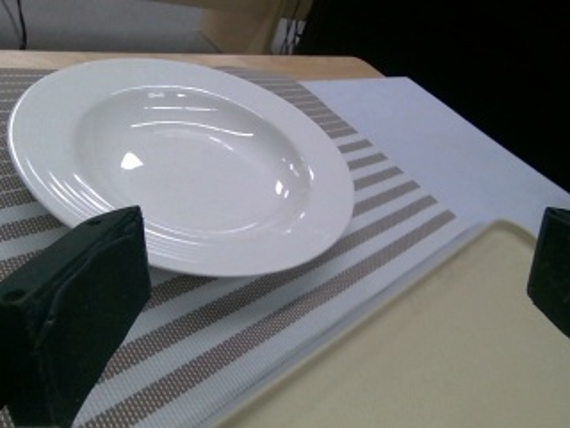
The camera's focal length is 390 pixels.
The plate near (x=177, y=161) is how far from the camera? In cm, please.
27.8 cm
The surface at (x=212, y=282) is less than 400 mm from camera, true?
yes
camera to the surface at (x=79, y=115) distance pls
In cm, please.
24.3 cm
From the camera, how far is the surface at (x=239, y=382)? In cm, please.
18.6 cm
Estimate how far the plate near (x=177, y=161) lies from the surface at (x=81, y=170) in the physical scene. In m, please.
0.075 m
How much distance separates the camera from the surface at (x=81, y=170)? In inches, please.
8.4 in
